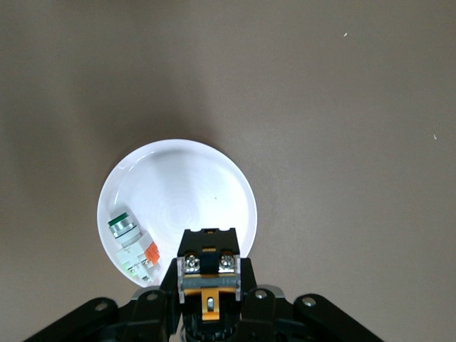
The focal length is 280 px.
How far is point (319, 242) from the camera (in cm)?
34.5
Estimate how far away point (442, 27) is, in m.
0.325
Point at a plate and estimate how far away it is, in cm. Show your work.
Location: (192, 185)
Endpoints: (98, 231), (248, 184)
Size in the image = √((248 − 98)² + (231 − 184)²) = 157 px
True size ≈ 18.1 cm
Distance = focal length × true size / size in the image = 280 × 18.1 / 157 = 32.3 cm
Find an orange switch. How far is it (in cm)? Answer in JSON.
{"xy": [152, 253], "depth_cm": 31.7}
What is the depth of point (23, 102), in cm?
31.6
